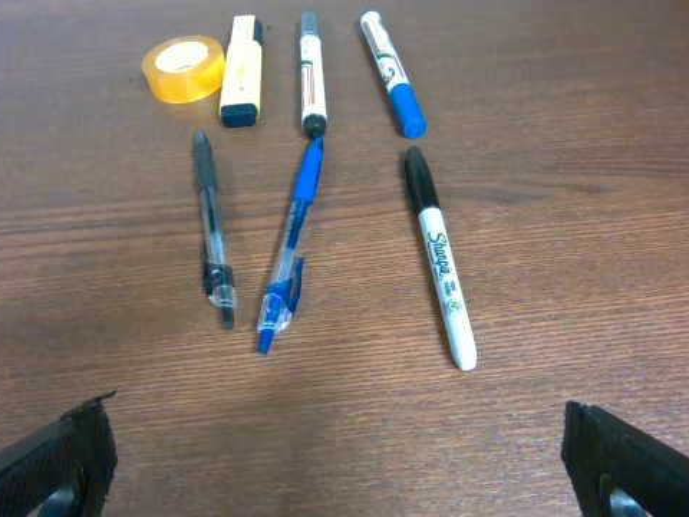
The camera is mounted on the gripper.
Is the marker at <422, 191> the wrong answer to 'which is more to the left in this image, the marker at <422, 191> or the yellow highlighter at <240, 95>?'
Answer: Yes.
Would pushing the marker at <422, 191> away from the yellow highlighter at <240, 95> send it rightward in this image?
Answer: Yes.
